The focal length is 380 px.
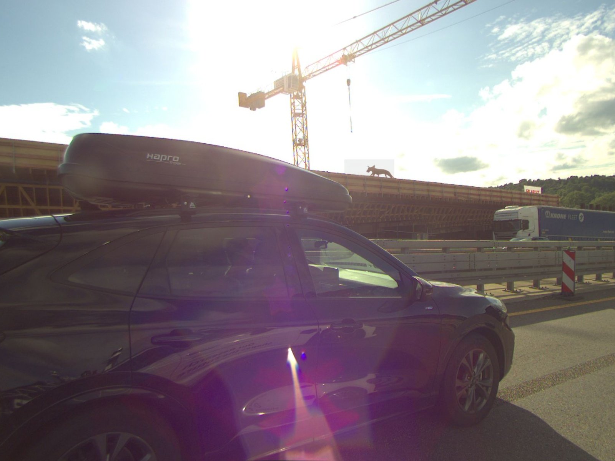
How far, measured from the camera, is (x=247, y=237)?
6.94 feet

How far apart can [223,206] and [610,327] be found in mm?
7161

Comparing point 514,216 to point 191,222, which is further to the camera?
point 514,216

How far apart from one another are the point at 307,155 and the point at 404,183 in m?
30.1

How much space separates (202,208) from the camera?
223cm

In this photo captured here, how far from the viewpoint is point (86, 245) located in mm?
1774

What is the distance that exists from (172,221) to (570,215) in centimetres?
4044

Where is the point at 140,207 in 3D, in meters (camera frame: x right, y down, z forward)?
(-0.90, -0.12, 1.99)

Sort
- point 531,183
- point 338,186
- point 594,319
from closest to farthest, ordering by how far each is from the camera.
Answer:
point 594,319 → point 338,186 → point 531,183

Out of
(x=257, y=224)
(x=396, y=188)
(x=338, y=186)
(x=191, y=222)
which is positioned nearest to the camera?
(x=191, y=222)

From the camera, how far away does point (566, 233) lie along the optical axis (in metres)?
34.1

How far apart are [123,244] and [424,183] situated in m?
33.0

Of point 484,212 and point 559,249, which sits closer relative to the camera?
point 559,249

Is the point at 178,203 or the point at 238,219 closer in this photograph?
the point at 178,203

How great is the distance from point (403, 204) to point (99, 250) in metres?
33.9

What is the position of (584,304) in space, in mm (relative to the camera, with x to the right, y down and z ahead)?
(6307, 1629, 8967)

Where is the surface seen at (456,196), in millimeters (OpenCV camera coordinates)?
(13562, -3029, 35422)

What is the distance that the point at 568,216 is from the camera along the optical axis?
3440cm

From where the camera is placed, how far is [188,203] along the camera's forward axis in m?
2.35

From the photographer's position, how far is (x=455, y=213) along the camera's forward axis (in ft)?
128

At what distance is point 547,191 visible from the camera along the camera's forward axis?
44.5m

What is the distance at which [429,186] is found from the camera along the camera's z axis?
3315cm

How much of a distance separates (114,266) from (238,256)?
0.69m
